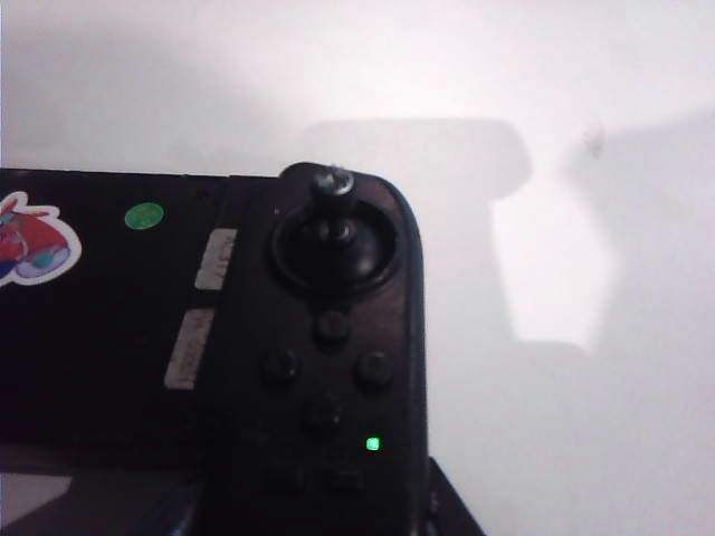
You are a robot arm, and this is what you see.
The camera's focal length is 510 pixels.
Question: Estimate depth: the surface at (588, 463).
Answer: 133 millimetres

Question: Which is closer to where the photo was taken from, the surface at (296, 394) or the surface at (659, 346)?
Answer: the surface at (296, 394)

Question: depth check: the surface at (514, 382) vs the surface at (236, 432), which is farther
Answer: the surface at (514, 382)

